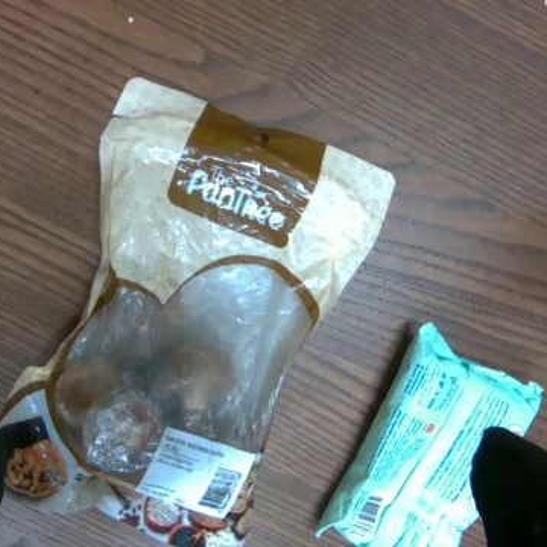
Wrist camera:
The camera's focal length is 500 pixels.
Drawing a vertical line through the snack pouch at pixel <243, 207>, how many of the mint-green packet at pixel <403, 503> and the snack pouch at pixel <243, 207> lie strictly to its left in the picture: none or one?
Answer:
None
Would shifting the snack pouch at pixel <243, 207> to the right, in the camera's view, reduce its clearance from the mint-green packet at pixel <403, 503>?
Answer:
Yes
